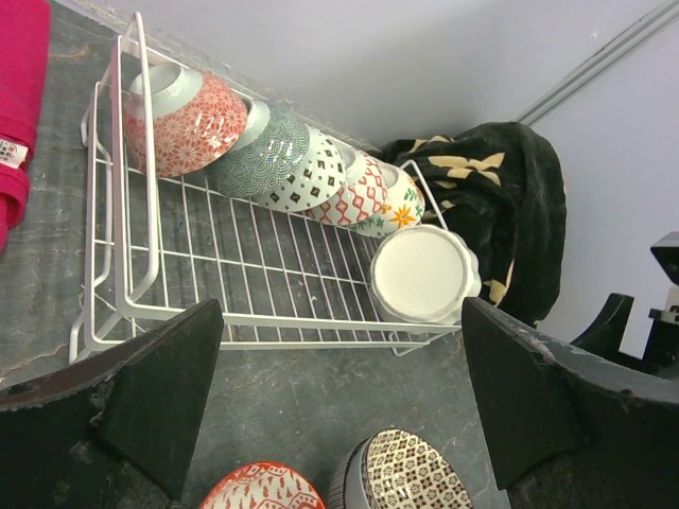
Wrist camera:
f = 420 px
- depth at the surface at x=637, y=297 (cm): 72.0
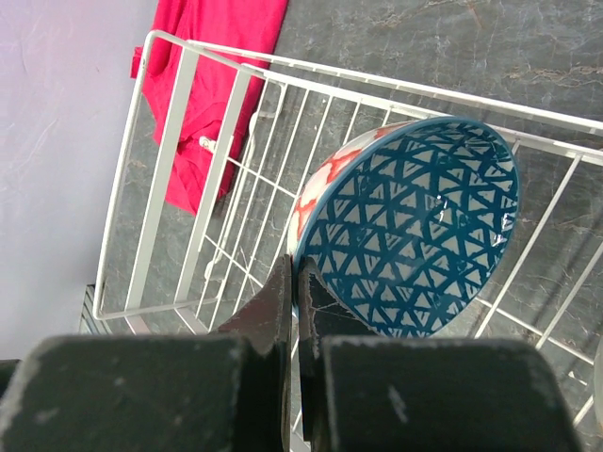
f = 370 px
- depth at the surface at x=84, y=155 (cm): 65.5
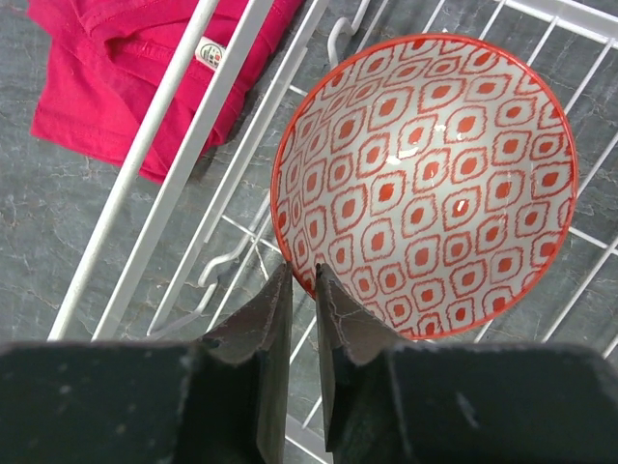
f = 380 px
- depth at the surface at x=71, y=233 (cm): 30.5
